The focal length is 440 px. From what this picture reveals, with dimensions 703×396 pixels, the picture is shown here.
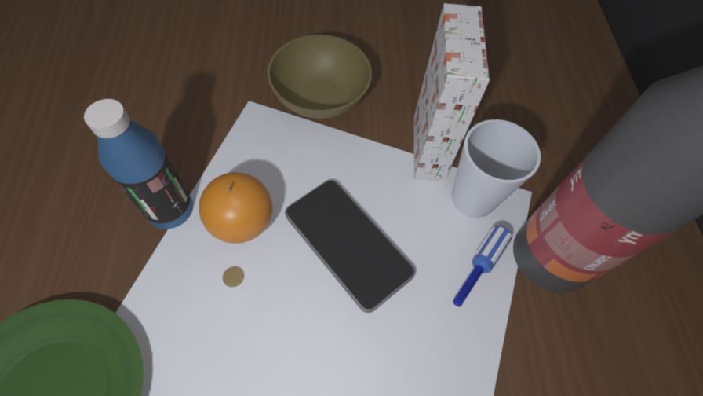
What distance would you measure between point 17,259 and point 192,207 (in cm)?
18.5

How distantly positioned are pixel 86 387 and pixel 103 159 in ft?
0.692

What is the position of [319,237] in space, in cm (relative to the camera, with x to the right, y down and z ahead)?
(-3.5, 4.3, 48.3)

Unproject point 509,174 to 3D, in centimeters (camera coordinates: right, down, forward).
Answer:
(17.5, -2.6, 48.9)

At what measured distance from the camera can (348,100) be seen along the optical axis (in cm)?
57.7

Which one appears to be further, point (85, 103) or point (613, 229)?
point (85, 103)

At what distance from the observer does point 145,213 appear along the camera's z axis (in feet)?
1.501

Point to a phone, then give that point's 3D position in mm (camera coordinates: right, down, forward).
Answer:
(350,245), at (-1, 52, 480)

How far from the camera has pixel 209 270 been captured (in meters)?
0.469

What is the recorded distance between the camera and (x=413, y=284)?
0.471 meters

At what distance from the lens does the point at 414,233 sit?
49.9 centimetres

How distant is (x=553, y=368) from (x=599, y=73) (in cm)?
43.0

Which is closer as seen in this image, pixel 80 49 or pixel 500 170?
pixel 500 170

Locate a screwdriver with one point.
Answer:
[485, 259]

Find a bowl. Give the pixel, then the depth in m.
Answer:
(319,75), 0.601 m

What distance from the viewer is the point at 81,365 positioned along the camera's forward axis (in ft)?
1.362

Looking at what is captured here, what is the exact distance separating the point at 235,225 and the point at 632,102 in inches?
21.97

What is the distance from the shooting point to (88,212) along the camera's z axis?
0.497 metres

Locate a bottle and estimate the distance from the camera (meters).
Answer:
(139, 165), 0.387 meters

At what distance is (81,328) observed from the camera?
42.5 centimetres

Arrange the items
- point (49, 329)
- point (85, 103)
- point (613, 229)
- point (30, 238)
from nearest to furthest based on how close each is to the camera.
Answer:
point (613, 229) → point (49, 329) → point (30, 238) → point (85, 103)
